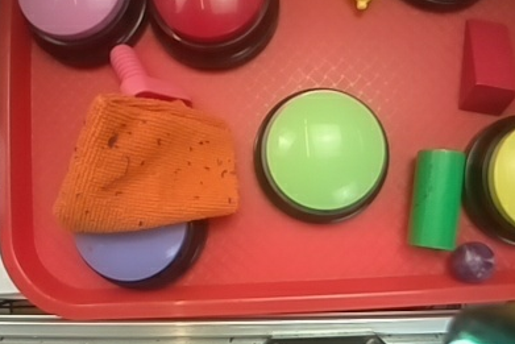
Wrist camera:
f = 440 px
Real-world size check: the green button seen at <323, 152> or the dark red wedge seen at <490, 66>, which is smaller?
the dark red wedge
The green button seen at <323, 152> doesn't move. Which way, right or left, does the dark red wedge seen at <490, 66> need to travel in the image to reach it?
left
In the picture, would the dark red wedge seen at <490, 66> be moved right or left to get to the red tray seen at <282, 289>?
left
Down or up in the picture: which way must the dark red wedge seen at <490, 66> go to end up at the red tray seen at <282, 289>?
down
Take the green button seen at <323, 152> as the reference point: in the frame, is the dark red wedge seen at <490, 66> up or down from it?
up
